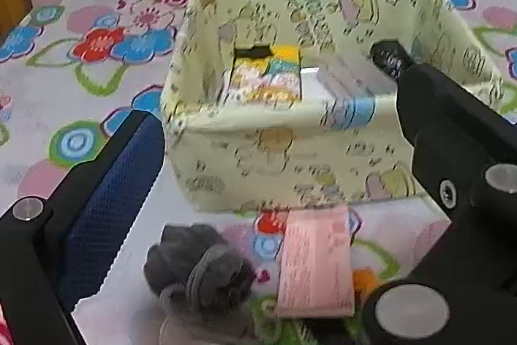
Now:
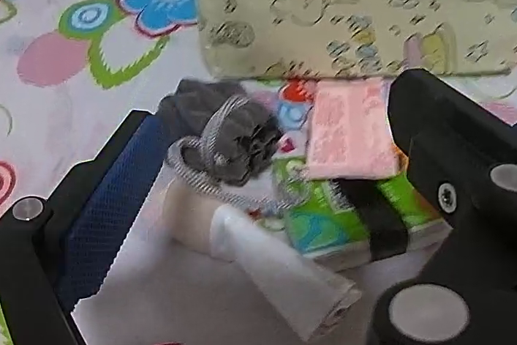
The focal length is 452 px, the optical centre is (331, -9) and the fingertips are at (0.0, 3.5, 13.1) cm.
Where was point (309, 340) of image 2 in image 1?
out of view
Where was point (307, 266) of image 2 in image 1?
out of view
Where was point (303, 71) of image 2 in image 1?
[274, 206]
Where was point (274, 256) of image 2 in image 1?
out of view
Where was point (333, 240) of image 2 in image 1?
out of view
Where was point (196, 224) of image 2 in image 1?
out of view
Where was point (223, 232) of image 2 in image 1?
out of view
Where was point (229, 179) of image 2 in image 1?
[214, 315]
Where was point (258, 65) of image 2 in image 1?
[232, 204]
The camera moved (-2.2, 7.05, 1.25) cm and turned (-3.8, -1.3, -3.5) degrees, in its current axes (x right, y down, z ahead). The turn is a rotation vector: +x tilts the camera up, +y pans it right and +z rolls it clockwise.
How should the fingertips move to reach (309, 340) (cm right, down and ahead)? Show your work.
Same point in image 1: out of view, so can't triangulate
Depth by eye: about 13.0 cm
Right of the camera: about -0.8 cm
Down from the camera: about 12.9 cm
From the fingertips = (right, down, depth) - fingertips = (-0.8, 12.9, 13.0) - (0.0, 3.5, 13.1) = (-0.8, 9.4, -0.1) cm
Between the fingers? no
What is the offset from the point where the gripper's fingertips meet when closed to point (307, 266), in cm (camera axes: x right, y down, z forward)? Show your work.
Same point in image 1: out of view, so can't triangulate
Depth by eye: about 14.5 cm
Right of the camera: about -0.9 cm
Down from the camera: about 10.2 cm
From the fingertips = (right, down, depth) - fingertips = (-0.9, 10.2, 14.5) - (0.0, 3.5, 13.1) = (-0.9, 6.7, 1.4) cm
Between the fingers? no
